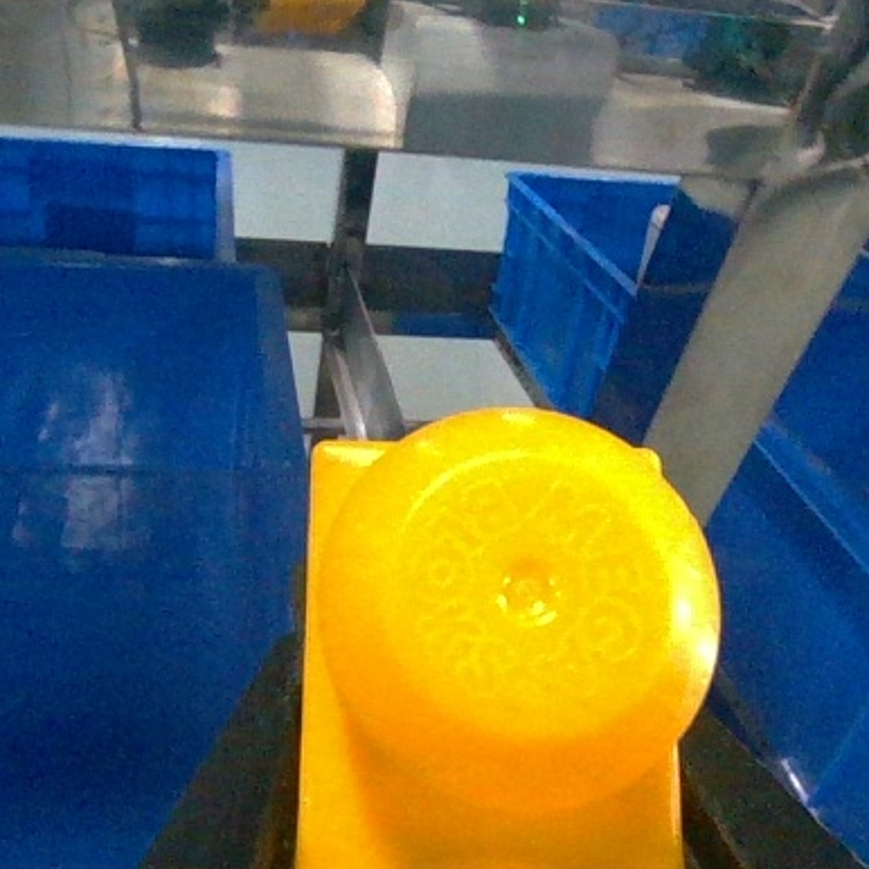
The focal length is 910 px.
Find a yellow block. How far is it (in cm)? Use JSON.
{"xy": [496, 672], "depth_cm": 6.2}
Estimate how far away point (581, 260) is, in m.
0.837
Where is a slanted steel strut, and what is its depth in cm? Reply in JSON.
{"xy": [780, 269], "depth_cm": 23.9}
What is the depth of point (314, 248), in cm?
106.2
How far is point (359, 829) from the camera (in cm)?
6.9
